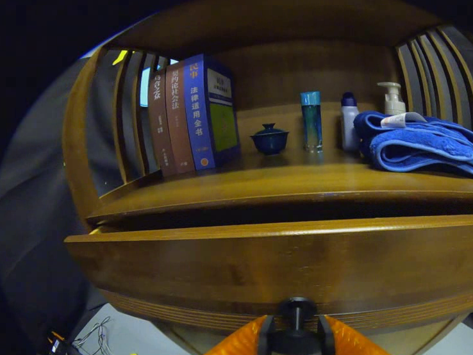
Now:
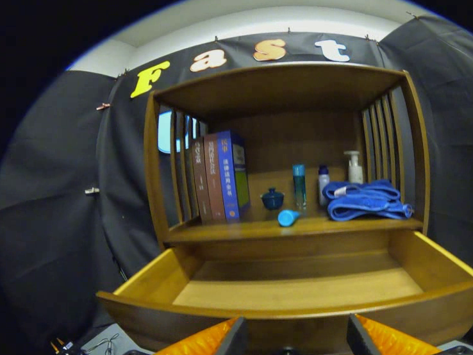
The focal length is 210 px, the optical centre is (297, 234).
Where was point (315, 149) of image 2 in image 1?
[333, 79]
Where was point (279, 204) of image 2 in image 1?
[279, 146]
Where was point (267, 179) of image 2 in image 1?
[264, 116]
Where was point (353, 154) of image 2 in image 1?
[392, 86]
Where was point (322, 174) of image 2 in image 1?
[348, 106]
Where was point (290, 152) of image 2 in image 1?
[296, 81]
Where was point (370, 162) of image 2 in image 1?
[411, 101]
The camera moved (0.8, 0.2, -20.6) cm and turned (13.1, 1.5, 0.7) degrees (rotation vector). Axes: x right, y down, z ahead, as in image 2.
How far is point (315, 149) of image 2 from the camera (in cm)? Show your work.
Match in image 1: (333, 79)
Lens distortion: too large to triangulate
Depth by eye ~ 63.8 cm
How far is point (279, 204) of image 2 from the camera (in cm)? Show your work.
Match in image 1: (279, 146)
Lens distortion: too large to triangulate
Depth by eye ~ 58.7 cm
